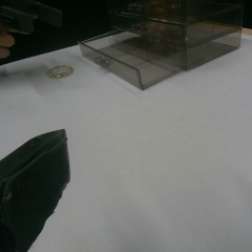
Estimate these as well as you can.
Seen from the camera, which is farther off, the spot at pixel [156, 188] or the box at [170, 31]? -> The box at [170, 31].
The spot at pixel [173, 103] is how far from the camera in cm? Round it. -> 28 centimetres.
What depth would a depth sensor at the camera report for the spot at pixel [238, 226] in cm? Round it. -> 14 centimetres.
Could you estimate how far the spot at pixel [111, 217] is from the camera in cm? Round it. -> 17 centimetres.
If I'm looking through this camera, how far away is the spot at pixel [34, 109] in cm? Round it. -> 33 centimetres.
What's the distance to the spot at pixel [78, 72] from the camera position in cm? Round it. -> 41 centimetres.
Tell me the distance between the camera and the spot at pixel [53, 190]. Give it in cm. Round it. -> 8 centimetres.
